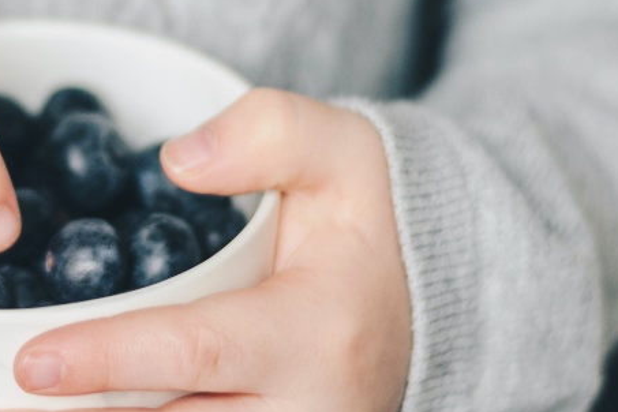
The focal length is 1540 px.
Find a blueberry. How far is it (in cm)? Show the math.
Location: (167, 188)
Opposite edges: (130, 164), (218, 206)
Size in pixels = √((218 - 130)² + (206 - 164)²) = 98 px
Physical size ≈ 1.8 cm
Distance = focal length × physical size / size in pixels = 1540 × 1.8 / 98 = 28.3 cm
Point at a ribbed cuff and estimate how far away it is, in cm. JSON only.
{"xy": [431, 292], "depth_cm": 28.2}
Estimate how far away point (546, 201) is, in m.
0.307
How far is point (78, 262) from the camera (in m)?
0.260
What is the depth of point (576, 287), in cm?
30.2
